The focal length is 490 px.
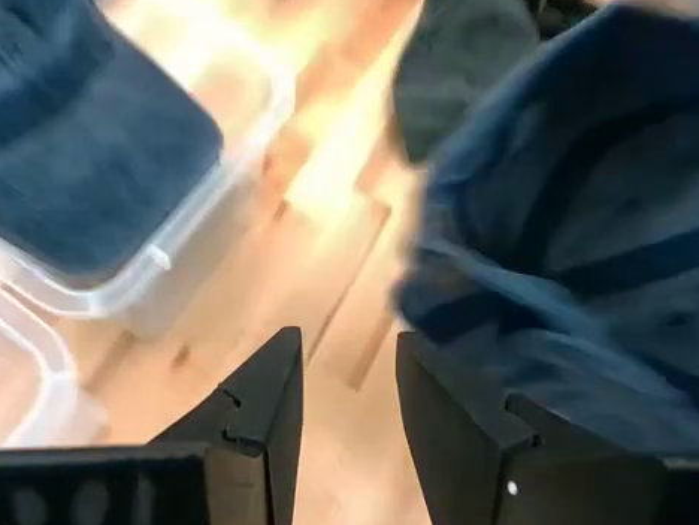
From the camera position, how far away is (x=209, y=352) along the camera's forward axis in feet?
1.167

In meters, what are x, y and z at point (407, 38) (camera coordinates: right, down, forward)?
(0.056, -0.225, 0.491)

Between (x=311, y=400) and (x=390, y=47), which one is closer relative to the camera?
(x=311, y=400)

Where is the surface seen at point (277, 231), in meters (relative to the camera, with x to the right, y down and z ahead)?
(-0.062, -0.026, 0.403)

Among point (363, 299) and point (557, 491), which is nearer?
point (557, 491)

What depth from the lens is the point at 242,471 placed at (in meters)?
0.049

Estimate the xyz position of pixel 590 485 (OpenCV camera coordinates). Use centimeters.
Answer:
(2.3, 2.1, 4.8)

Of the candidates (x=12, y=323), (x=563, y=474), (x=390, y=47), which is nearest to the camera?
(x=563, y=474)

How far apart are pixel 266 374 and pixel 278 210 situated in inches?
13.38

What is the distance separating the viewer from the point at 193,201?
0.258 meters

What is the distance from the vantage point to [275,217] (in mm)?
407

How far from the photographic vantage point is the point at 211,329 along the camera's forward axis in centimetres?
36.2

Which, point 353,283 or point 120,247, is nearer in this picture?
point 120,247

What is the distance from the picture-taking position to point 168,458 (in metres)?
0.035

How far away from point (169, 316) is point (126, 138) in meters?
0.154

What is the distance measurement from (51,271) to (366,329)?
0.747 ft

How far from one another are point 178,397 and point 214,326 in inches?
2.25

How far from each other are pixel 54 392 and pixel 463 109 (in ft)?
1.340

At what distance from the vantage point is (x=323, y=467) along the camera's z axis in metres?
0.342

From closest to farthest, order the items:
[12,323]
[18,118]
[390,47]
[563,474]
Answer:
[563,474] → [18,118] → [12,323] → [390,47]

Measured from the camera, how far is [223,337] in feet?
1.188

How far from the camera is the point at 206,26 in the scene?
471 millimetres

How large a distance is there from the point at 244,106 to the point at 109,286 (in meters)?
0.258
